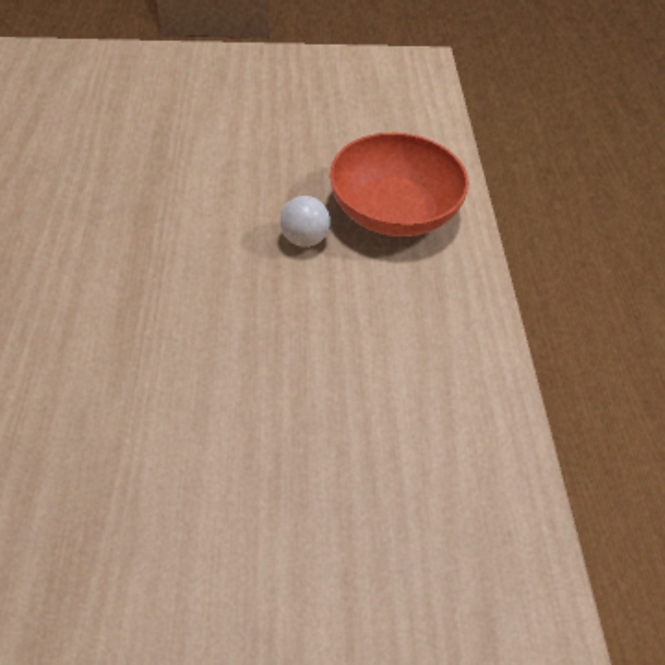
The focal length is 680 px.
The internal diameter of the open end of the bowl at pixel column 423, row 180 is 0.109 m.
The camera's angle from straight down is 37°.
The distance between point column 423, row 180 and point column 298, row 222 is 0.137 m.
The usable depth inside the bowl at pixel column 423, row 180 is 0.031 m.
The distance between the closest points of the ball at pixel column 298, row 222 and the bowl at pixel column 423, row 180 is 0.011 m.
